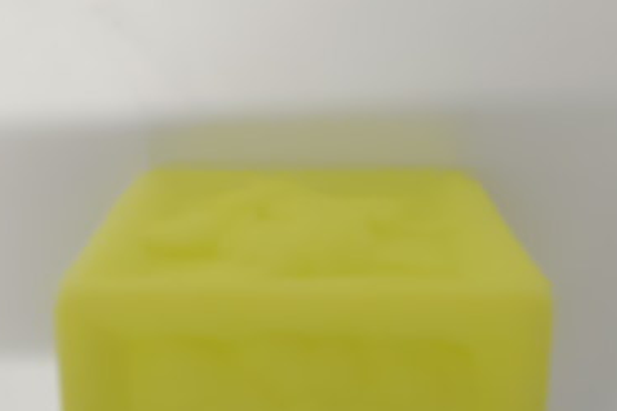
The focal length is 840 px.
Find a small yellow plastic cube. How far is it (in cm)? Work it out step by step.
Pixel: (306, 352)
Endpoints: (63, 386), (546, 386)
Size in the image = 546 - 63 = 483 px
Physical size ≈ 5.8 cm
Distance from the camera = focal length × physical size / size in the image = 840 × 5.8 / 483 = 10.1 cm
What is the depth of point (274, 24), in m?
0.136
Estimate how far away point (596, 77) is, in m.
0.138
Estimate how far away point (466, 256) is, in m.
0.103
